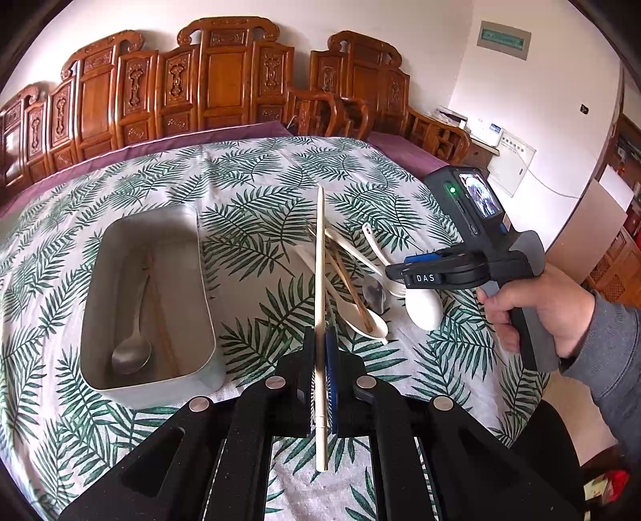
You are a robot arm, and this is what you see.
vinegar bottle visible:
No
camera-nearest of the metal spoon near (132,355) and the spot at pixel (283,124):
The metal spoon near (132,355)
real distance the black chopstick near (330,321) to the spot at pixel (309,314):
Not in the image
